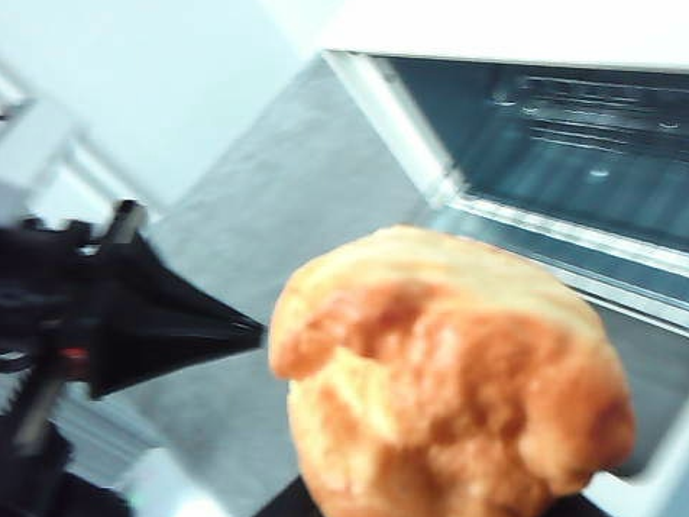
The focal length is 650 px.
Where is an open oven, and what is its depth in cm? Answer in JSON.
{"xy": [631, 128], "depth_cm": 47.9}
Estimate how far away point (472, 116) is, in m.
0.49
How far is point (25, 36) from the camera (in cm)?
128.9
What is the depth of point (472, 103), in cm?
49.1
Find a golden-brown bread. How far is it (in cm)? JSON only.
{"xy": [443, 390], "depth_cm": 8.0}
